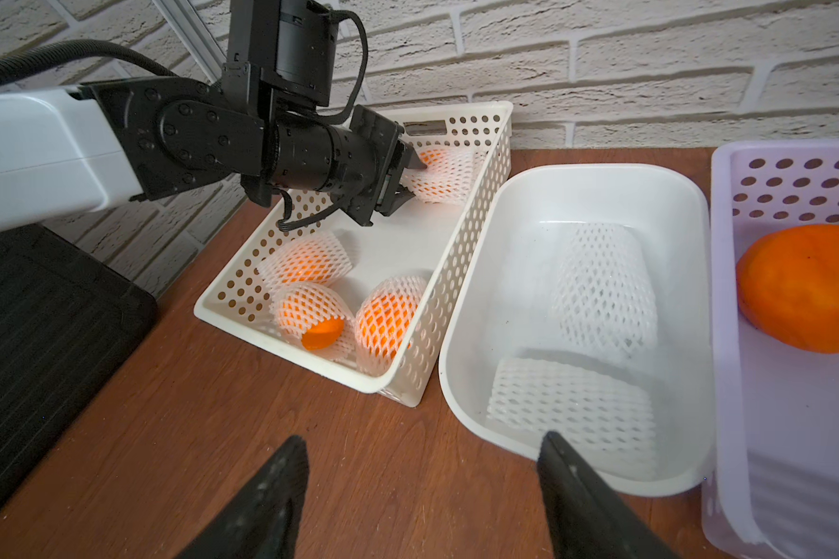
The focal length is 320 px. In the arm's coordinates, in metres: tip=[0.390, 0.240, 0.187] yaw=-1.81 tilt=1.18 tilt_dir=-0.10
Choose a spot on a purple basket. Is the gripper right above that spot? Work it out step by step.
Purple basket: at (799, 495)
Spot straight below the gripper: (504, 513)
Error right in the picture ≈ 0.170 m
Error up in the picture ≈ 0.005 m
Picture right, in the arm's axes = (cos(yaw), sin(yaw)) = (cos(-1.81), sin(-1.81)) = (-0.237, -0.972)
Picture up, in the arm's axes = (-sin(yaw), cos(yaw)) = (0.972, -0.237)
Move = error right × picture right + error up × picture up = 0.170 × (-0.237, -0.972) + 0.005 × (0.972, -0.237) = (-0.035, -0.166) m
New position = tip + move = (0.390, 0.240) + (-0.035, -0.166) = (0.355, 0.074) m
Length of the move = √((-0.035)² + (-0.166)²) = 0.170 m
Lined up (within 0.02 m)? 0.170 ≥ 0.02, so no
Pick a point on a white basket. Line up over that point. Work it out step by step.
White basket: at (419, 242)
Spot straight below the gripper: (504, 513)
Error right in the picture ≈ -0.065 m
Error up in the picture ≈ 0.257 m
Picture right, in the arm's axes = (cos(yaw), sin(yaw)) = (cos(-1.81), sin(-1.81)) = (-0.237, -0.972)
Picture up, in the arm's axes = (-sin(yaw), cos(yaw)) = (0.972, -0.237)
Move = error right × picture right + error up × picture up = -0.065 × (-0.237, -0.972) + 0.257 × (0.972, -0.237) = (0.265, 0.002) m
New position = tip + move = (0.390, 0.240) + (0.265, 0.002) = (0.655, 0.242) m
Length of the move = √(0.265² + 0.002²) = 0.265 m
Lined up before moving (within 0.02 m)? 0.265 ≥ 0.02, so no
